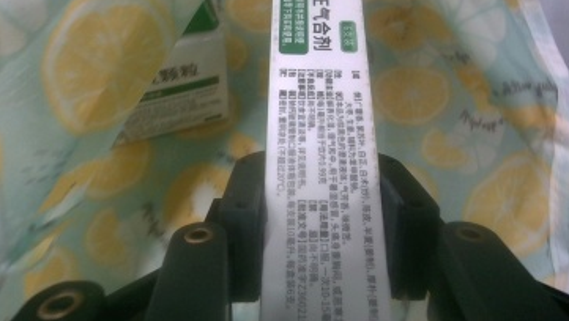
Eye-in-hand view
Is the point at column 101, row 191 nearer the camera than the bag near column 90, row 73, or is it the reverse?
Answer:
bag near column 90, row 73
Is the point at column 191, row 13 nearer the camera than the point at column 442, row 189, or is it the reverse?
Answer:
point at column 191, row 13
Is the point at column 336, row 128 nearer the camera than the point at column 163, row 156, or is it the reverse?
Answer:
point at column 336, row 128
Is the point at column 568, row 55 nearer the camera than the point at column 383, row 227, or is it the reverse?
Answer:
point at column 383, row 227
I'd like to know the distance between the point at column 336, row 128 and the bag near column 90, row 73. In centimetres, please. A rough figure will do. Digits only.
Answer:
10
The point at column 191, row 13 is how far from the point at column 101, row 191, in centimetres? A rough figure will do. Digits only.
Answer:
11
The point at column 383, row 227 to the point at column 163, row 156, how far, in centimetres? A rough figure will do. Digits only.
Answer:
16
